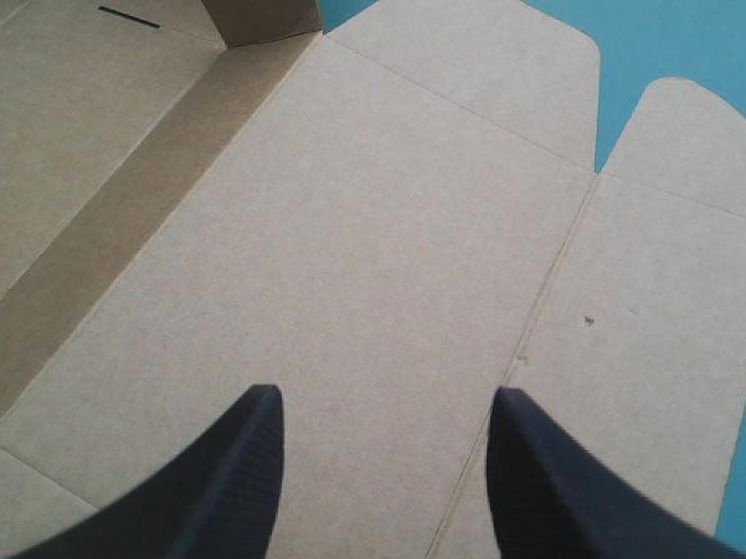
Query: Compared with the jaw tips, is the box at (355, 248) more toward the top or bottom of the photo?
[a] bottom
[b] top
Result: [b] top
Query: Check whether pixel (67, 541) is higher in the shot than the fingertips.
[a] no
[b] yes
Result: [a] no
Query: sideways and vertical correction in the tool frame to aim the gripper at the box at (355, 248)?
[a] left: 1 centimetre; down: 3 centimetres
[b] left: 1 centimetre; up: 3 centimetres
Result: [a] left: 1 centimetre; down: 3 centimetres
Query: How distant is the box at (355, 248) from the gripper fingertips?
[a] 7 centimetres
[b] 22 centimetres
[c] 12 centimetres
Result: [b] 22 centimetres
